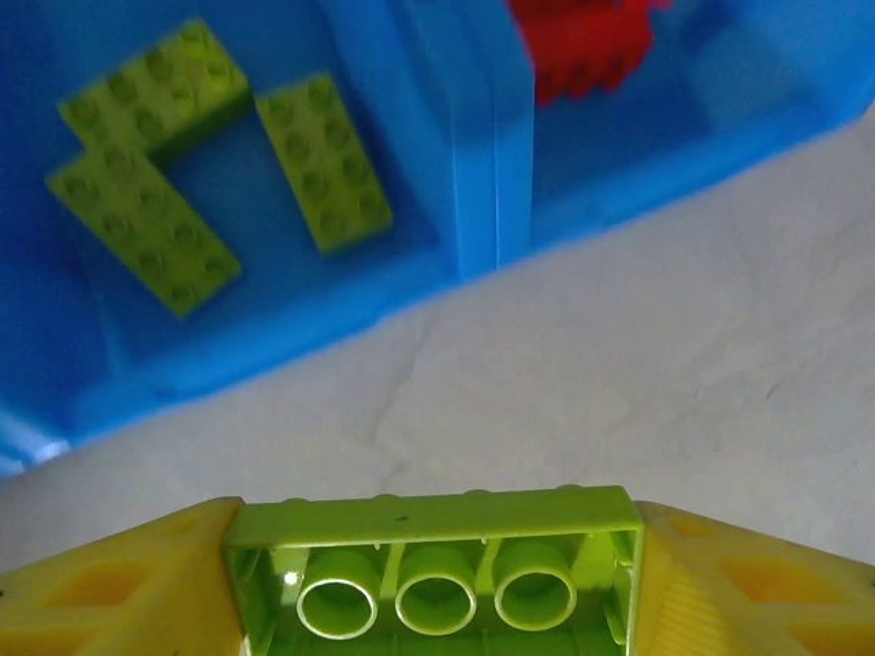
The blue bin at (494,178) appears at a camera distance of 0.145 m.
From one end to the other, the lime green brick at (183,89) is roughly 0.062 m.
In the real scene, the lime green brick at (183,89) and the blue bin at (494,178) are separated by 0.135 m, point to point.
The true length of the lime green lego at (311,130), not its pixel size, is 0.064 m.
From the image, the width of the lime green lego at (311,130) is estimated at 0.031 m.
